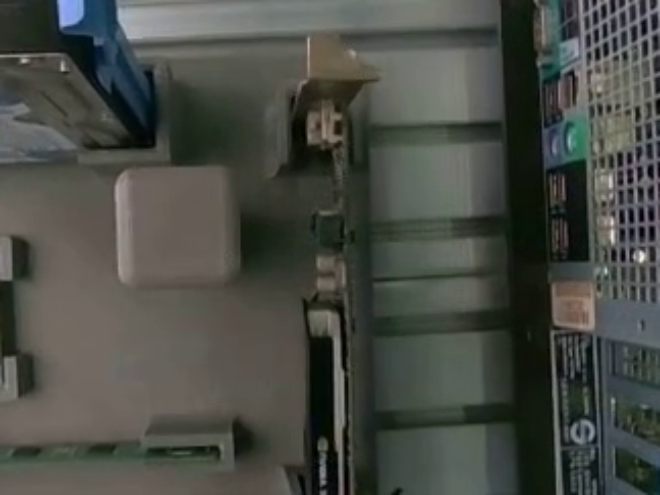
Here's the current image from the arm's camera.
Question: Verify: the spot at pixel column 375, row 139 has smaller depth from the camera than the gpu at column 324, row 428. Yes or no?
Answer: No

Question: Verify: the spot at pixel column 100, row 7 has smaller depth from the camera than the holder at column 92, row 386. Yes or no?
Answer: Yes

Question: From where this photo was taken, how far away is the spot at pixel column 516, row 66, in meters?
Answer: Somewhere near 0.329 m.

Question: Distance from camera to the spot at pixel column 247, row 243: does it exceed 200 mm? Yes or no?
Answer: Yes

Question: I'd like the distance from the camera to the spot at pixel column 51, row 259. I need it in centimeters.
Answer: Somewhere near 31.8 cm.

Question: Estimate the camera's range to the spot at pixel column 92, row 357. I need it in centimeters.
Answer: That's 31.9 cm.

